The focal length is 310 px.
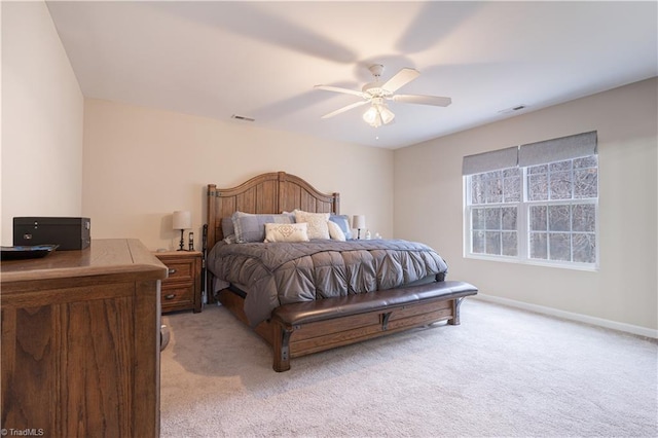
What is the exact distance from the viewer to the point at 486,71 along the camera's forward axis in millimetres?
2711

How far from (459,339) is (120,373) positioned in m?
2.70

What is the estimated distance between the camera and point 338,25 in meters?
2.07

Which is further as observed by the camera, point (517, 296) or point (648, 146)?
point (517, 296)

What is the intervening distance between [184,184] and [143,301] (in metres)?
3.50

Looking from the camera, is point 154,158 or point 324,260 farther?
point 154,158

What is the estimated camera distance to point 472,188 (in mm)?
4523

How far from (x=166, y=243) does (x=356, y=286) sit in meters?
2.56

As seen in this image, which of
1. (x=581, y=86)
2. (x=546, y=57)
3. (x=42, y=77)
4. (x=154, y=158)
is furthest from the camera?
(x=154, y=158)

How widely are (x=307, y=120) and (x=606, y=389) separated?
12.4 feet

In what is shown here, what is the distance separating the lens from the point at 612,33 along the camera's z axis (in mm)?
2176

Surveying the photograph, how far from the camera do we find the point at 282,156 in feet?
15.1

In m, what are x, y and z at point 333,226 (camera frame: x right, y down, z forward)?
(0.06, 0.10, 4.19)

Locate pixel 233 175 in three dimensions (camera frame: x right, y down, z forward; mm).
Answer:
(-1300, -597, 4258)

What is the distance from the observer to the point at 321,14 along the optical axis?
1.98 m

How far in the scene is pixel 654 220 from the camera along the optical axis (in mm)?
2861

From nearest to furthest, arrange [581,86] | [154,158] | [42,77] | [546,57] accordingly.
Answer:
1. [42,77]
2. [546,57]
3. [581,86]
4. [154,158]

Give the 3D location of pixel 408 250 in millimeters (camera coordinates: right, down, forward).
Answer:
(780, 307, 3051)

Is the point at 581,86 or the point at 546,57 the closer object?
the point at 546,57

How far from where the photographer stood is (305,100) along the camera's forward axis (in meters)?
3.38

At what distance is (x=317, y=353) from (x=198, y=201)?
102 inches

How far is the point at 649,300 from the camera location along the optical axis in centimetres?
288

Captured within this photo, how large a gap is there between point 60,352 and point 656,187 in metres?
4.23
